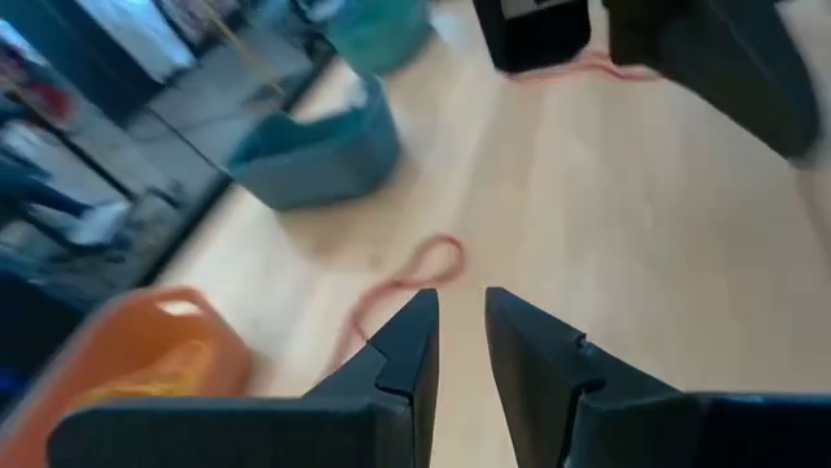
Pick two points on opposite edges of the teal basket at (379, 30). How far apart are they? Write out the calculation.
Physical span ~ 12.9 cm
Opposite edges: (327, 37), (427, 37)
Span in the image = 427 - 327 = 100 px
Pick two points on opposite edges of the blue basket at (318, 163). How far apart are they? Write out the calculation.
Physical span ~ 14.2 cm
Opposite edges: (242, 184), (393, 126)
Span in the image = sqrt((393 - 242)**2 + (184 - 126)**2) = 162 px
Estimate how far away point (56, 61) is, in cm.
352.8
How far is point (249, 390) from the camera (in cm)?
26.5
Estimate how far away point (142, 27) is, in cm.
420.4
